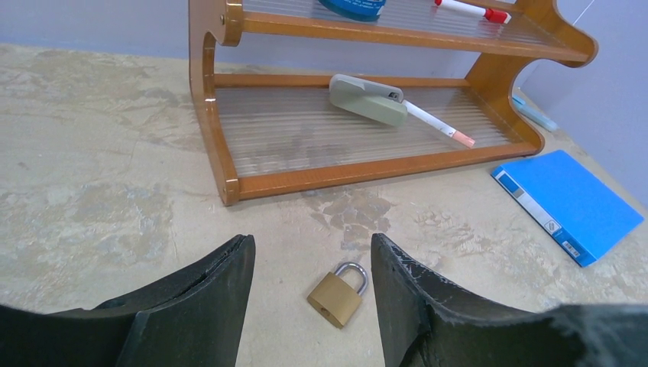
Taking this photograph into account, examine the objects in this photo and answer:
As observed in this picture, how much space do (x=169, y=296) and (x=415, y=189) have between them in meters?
0.357

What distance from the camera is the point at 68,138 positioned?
307 millimetres

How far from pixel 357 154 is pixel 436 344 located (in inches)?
13.79

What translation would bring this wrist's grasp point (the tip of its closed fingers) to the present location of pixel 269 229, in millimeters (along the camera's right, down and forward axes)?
(-48, 15, 159)

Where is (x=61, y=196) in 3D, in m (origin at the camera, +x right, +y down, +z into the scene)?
(-0.223, 0.008, 0.271)

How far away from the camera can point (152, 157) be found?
1.055 ft

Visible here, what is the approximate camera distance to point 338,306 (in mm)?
266

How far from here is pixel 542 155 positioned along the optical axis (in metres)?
0.538

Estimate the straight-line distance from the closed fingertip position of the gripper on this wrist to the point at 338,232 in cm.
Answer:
18.3

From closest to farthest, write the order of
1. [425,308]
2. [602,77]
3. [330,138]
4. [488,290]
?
[425,308] < [488,290] < [330,138] < [602,77]

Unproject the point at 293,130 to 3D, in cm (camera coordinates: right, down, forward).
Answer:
(-4.4, -6.9, 40.4)

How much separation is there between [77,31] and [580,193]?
70.8 cm

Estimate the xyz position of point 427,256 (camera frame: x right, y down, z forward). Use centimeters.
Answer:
(10.3, 7.3, 34.2)

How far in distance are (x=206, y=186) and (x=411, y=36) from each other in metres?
0.237

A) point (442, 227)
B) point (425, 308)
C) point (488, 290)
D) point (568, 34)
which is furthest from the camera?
point (568, 34)

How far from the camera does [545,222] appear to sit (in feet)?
1.389

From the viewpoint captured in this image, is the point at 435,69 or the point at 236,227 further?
the point at 435,69

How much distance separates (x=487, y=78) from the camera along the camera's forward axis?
0.571 metres

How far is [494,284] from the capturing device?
1.125 feet

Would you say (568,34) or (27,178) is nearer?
(27,178)

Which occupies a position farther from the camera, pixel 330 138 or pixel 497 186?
pixel 497 186

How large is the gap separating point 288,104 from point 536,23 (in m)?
0.389

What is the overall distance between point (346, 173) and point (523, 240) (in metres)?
0.240

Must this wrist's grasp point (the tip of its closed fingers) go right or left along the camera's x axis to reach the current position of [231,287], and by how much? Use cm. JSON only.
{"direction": "left", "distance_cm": 2.6}

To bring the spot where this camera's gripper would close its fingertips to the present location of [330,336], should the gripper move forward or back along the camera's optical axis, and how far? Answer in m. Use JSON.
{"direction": "forward", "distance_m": 0.113}

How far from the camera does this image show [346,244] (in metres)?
0.322

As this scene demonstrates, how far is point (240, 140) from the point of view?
1.203ft
